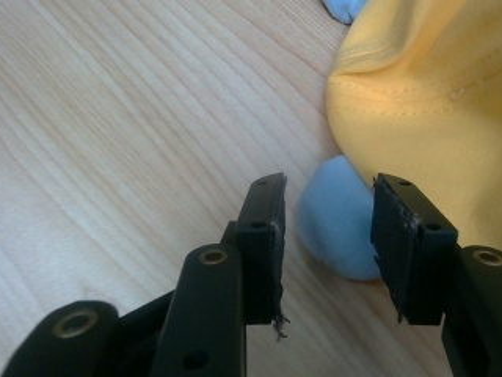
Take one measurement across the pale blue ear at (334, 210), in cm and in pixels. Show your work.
Physical size ≈ 4.2 cm
Endpoints: (331, 160), (340, 276)
Size in pixels = √((340 - 331)² + (276 - 160)²) = 116 px
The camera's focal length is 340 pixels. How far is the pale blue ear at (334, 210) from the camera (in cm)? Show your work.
Depth = focal length · physical size / size in pixels = 340 · 4.2 / 116 = 12.3 cm
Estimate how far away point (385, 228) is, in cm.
9.1
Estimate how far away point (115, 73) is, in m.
0.14
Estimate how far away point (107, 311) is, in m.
0.06
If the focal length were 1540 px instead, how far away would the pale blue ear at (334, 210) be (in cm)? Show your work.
Depth = focal length · physical size / size in pixels = 1540 · 4.2 / 116 = 55.8 cm
